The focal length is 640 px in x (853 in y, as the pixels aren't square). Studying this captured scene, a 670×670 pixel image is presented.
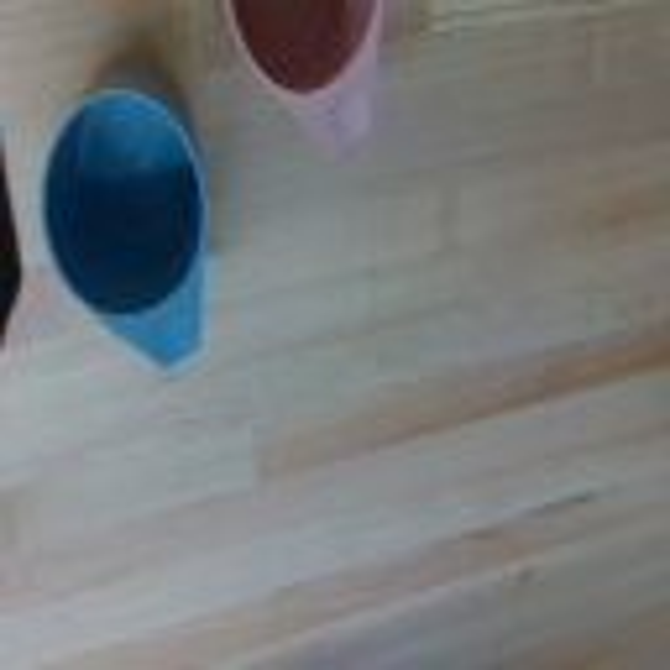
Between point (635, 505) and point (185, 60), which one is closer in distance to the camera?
point (185, 60)

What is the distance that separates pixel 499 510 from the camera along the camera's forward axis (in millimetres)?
558

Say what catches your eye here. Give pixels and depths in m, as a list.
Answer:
- blue mug [133,222]: 0.432 m
- pink mug [311,60]: 0.381 m

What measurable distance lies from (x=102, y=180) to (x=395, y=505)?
290 mm

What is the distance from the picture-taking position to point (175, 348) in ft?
1.197

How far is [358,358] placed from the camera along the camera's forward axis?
1.616 ft

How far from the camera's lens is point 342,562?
53.1 cm

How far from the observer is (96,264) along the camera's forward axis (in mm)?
377

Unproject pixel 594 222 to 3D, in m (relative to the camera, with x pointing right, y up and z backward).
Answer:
(0.204, 0.065, -0.514)

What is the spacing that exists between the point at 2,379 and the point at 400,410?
0.285 metres

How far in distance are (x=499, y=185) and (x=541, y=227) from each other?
0.046m

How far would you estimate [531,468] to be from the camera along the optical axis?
55.6cm

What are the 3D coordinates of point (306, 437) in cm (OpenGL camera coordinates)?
(-2.3, -6.0, -49.7)

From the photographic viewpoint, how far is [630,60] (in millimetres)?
488

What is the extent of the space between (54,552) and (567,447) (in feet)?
1.363

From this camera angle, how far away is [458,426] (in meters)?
0.528
